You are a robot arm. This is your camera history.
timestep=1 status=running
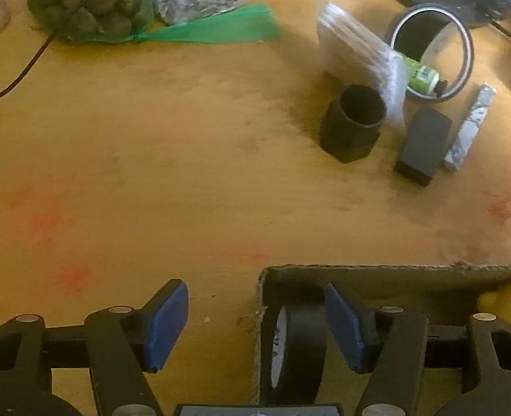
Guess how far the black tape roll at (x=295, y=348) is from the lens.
Roughly 7.5 in.
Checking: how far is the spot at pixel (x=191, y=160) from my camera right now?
Approximately 12.1 in.
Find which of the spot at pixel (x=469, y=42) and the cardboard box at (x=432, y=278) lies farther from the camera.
My answer is the spot at pixel (x=469, y=42).
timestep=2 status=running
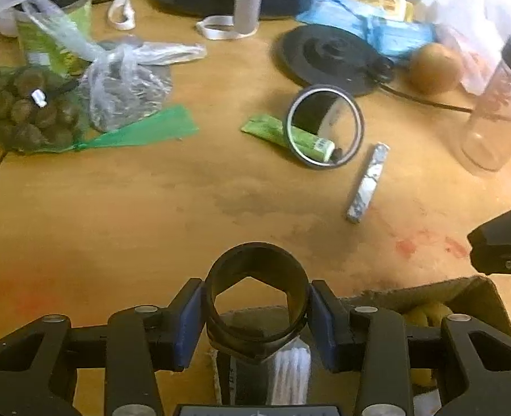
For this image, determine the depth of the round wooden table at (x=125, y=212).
About 14.9 in.
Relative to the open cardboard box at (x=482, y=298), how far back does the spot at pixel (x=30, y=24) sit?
By about 2.9 in.
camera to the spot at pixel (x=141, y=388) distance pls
Around 2.7 in.
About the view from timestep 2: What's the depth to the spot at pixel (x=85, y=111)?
It's roughly 16.2 in from the lens.
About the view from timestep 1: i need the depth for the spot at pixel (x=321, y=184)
About 12.2 in.
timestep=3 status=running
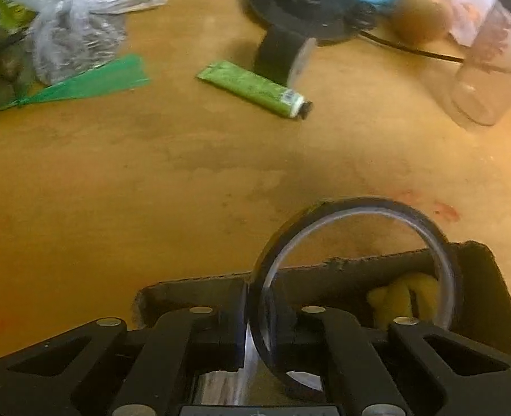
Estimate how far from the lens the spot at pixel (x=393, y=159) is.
Somewhere near 15.2 in.
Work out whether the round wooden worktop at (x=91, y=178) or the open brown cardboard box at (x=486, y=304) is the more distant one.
I think the round wooden worktop.
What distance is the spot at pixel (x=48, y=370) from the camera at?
3.0 in or so.
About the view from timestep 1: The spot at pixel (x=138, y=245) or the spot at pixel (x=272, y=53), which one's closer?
I'd say the spot at pixel (x=138, y=245).
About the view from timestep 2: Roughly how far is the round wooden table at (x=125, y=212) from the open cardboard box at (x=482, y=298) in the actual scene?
12.8 in
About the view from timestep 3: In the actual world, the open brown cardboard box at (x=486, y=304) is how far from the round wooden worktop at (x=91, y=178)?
Approximately 12.3 in.
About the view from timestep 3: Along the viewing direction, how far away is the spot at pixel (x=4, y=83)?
The depth is 13.0 in.
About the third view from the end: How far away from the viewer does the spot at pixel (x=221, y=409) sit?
It's 2.5 in away.
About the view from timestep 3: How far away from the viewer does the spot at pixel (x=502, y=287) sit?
I'd estimate 9.6 in.
